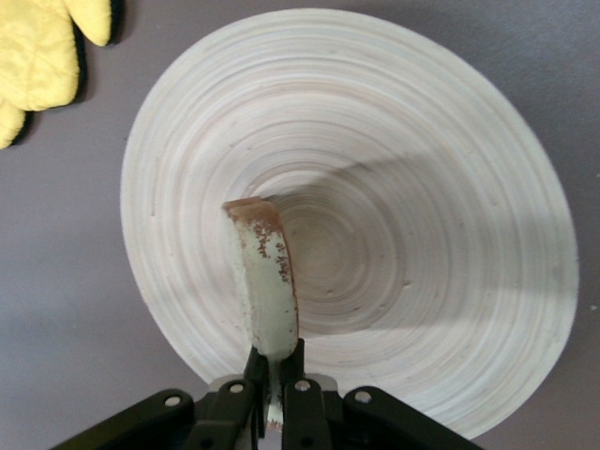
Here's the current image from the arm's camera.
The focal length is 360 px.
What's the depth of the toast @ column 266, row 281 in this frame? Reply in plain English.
The camera is separated from the toast @ column 266, row 281 by 133 mm.
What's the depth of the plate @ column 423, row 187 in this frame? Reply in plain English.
The camera is separated from the plate @ column 423, row 187 by 210 mm.
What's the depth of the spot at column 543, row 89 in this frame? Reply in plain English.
The camera is separated from the spot at column 543, row 89 by 190 mm.
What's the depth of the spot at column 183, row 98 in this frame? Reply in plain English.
The camera is separated from the spot at column 183, row 98 by 234 mm.
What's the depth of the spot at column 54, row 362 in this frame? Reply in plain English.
The camera is separated from the spot at column 54, row 362 by 499 mm.
